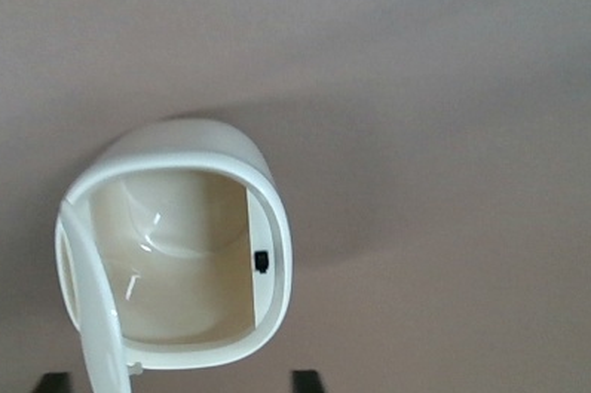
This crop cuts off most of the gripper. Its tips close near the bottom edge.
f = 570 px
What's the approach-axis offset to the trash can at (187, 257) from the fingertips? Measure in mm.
291

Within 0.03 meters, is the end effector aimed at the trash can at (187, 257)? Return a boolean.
false

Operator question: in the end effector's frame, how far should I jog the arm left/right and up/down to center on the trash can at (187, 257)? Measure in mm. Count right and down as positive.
-18, 42

